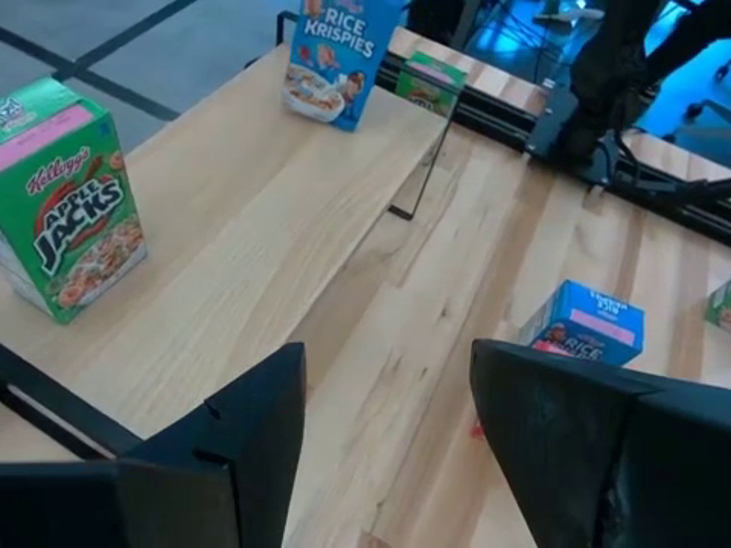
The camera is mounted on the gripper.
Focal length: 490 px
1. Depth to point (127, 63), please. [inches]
78.2
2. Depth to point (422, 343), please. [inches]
20.4
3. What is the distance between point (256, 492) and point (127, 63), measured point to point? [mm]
2333
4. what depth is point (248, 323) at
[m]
0.321
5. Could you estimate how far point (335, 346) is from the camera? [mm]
495
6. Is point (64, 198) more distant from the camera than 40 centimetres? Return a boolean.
False
